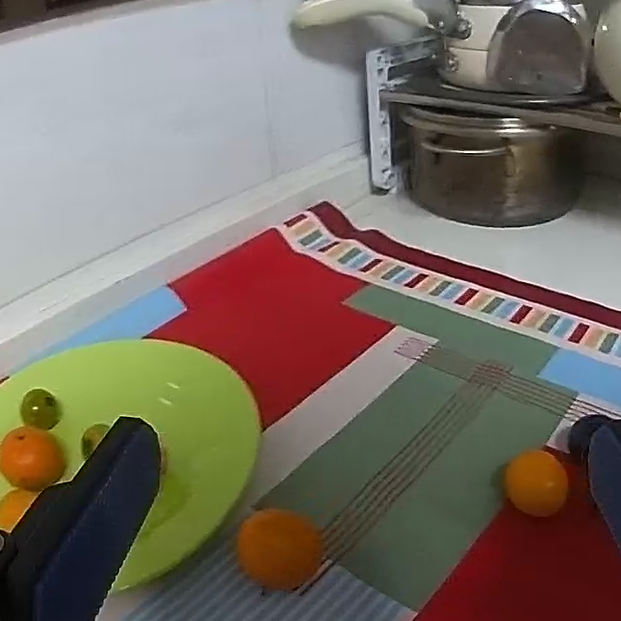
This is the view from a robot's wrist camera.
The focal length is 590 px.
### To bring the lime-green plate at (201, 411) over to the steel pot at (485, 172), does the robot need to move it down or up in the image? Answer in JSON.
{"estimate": "up"}

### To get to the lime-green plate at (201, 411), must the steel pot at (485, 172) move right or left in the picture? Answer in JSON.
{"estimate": "left"}

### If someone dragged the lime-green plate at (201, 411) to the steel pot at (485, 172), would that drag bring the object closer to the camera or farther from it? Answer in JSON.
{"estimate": "farther"}

